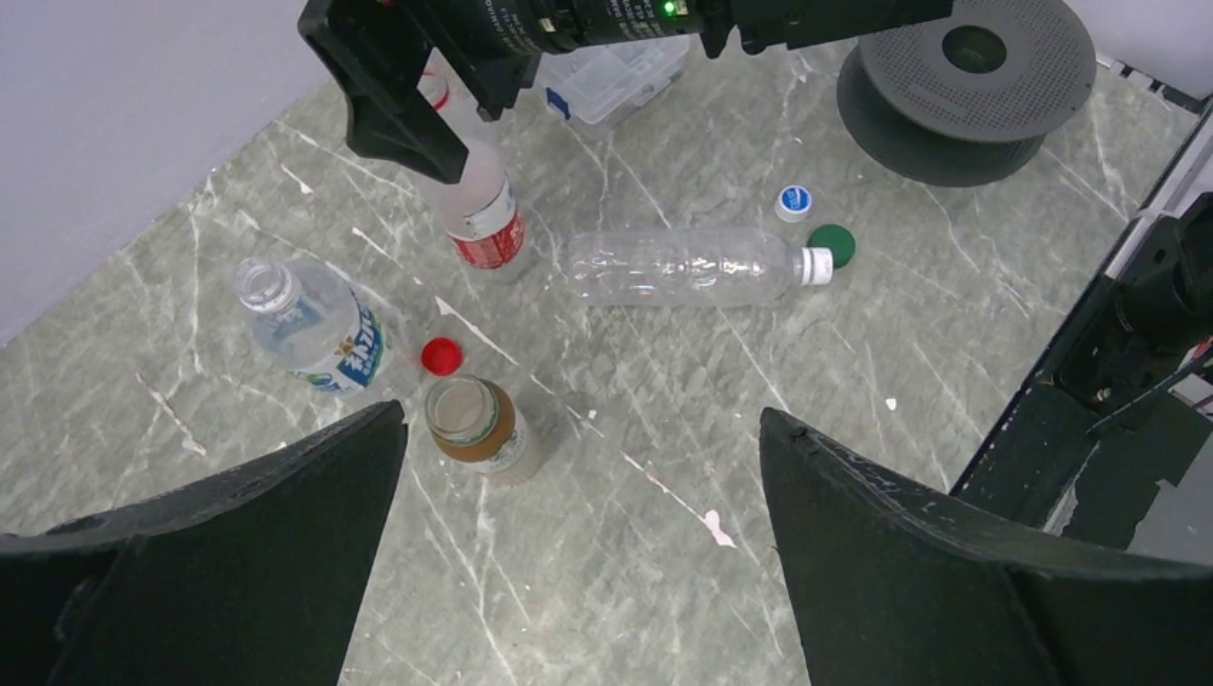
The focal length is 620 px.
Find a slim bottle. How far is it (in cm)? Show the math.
Position in the image: (673, 267)
Endpoints: (567, 267), (834, 267)
Span in pixels = 834 - 567 = 267 px
Physical span ≈ 22.2 cm
Distance from the camera = focal length · physical span / span in pixels = 620 · 22.2 / 267 = 51.6 cm
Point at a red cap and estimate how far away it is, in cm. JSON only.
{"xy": [441, 355], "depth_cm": 52.6}
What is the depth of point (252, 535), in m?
0.085
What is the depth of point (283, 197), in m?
0.591
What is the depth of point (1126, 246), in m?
0.541
